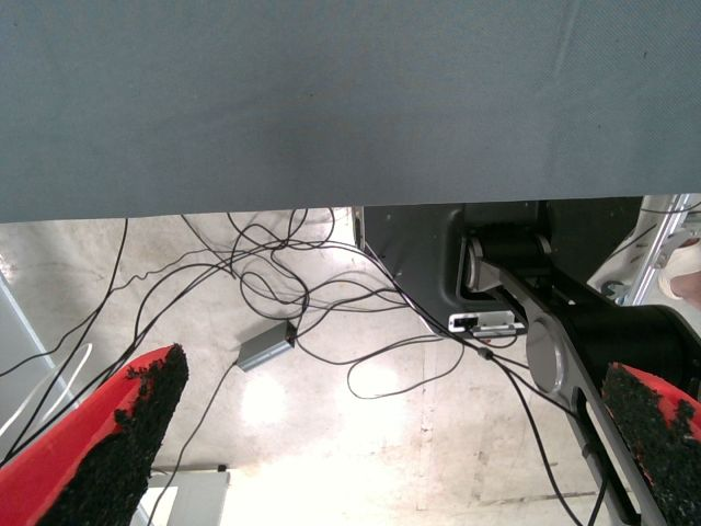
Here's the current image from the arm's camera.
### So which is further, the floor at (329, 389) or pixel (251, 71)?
the floor at (329, 389)

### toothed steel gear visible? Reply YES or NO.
NO

